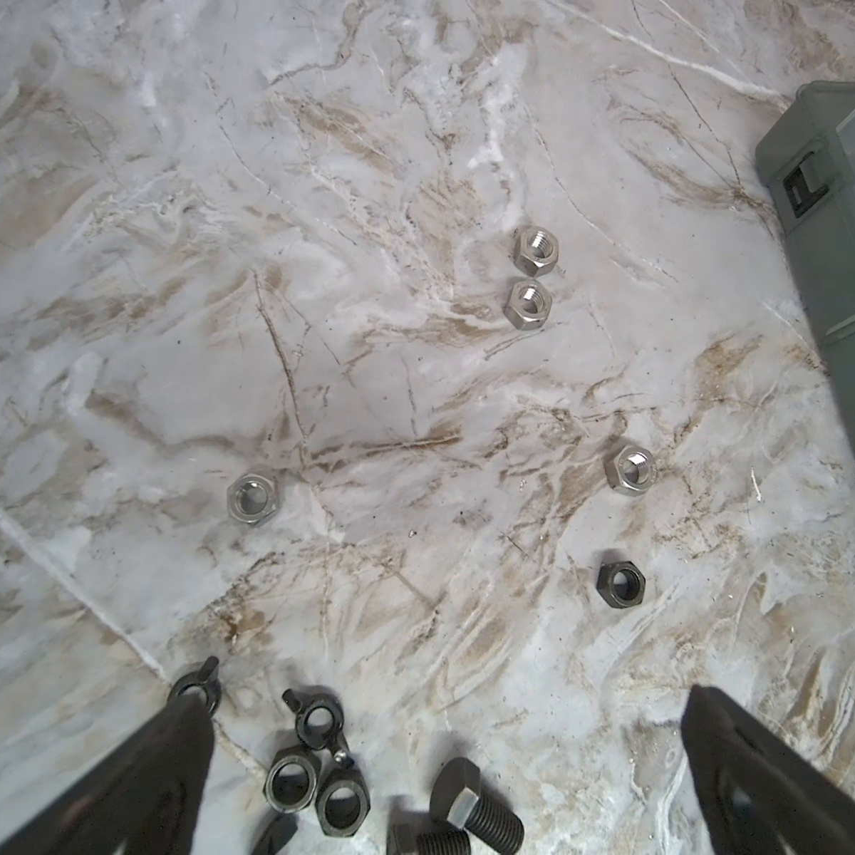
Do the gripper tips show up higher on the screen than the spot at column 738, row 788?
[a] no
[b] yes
b
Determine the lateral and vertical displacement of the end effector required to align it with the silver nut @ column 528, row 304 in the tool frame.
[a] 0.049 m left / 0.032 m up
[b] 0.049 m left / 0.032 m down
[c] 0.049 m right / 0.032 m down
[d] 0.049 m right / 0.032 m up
d
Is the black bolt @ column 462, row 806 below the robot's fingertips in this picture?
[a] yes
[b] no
a
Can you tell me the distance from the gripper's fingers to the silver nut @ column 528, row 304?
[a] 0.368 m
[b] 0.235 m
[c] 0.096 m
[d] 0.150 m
b
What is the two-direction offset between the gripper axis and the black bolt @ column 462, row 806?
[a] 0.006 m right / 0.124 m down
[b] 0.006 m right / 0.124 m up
a
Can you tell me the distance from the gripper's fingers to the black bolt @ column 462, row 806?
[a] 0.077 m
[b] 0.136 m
b
